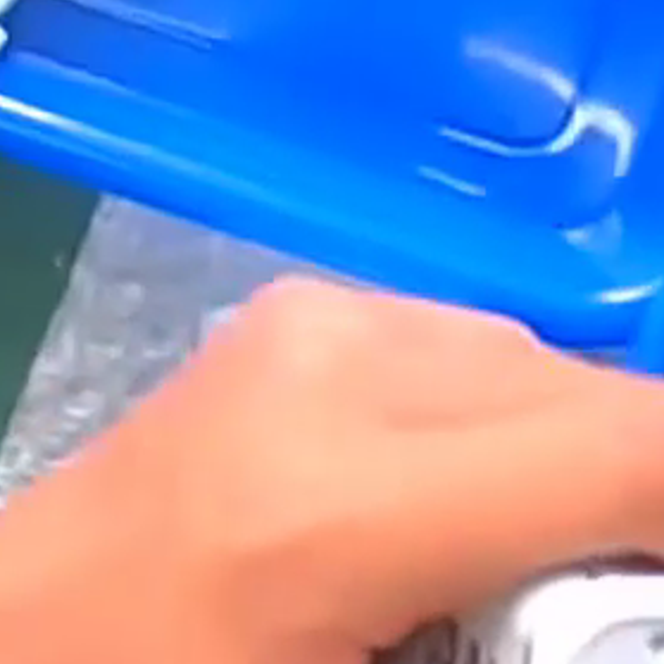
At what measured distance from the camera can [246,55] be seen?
337 millimetres

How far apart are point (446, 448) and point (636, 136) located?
5.54 inches

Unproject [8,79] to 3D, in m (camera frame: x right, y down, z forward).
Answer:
(-0.066, -0.052, 0.330)

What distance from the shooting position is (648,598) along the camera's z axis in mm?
195

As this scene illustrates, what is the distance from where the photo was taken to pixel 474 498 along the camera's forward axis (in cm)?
19.9

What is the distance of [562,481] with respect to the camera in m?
0.20

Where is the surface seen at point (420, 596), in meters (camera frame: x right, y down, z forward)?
(0.011, 0.032, 0.200)

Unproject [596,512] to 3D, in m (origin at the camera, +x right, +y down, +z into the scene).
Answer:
(0.031, 0.022, 0.198)

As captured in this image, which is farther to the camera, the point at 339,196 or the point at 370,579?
the point at 339,196

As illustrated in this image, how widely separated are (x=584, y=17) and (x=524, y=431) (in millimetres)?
152

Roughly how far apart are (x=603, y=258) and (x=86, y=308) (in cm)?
10.3

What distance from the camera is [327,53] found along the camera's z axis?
0.34 meters

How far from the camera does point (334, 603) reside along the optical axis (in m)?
0.20

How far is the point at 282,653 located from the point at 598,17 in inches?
6.91

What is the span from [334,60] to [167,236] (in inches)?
1.98

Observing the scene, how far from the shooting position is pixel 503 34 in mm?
335

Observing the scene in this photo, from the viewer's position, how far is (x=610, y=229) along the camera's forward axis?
320mm

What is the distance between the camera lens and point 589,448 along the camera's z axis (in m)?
0.20

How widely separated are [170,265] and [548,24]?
0.09 m
